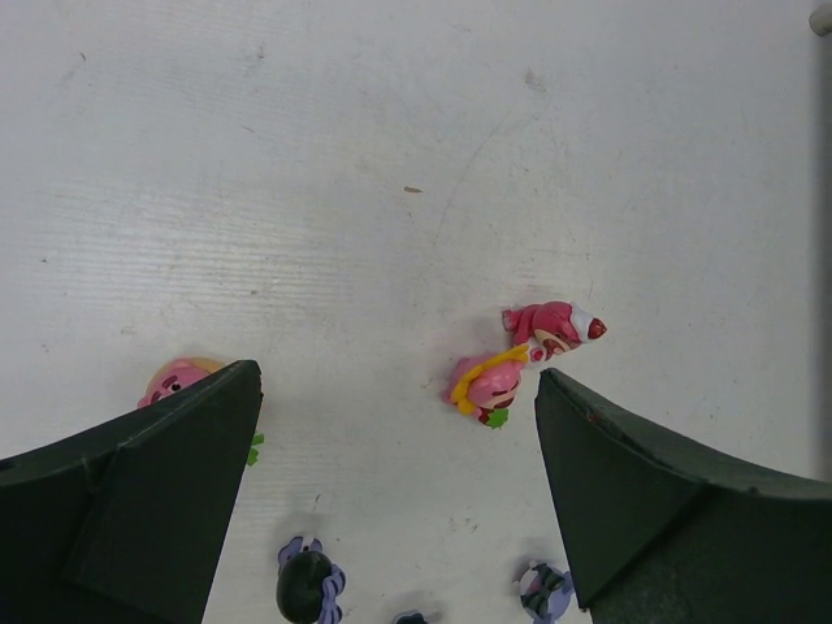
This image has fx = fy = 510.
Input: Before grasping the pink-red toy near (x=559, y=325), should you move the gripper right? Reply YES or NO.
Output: YES
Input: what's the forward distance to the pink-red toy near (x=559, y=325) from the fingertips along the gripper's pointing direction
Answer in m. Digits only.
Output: 0.120
